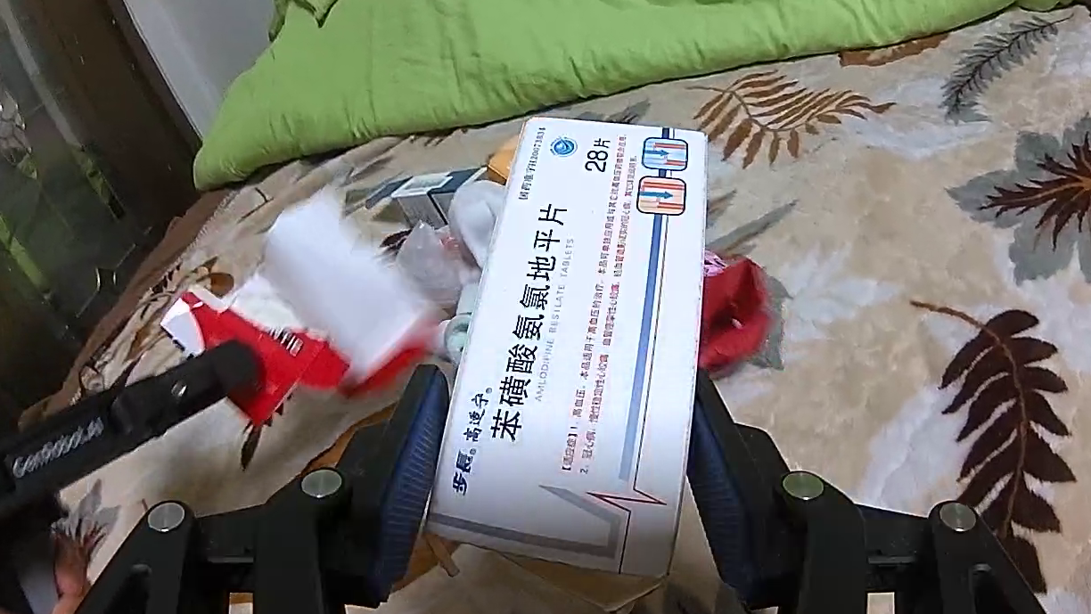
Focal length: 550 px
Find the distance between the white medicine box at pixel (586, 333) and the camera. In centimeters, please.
10.9 cm
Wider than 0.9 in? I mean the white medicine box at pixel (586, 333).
yes
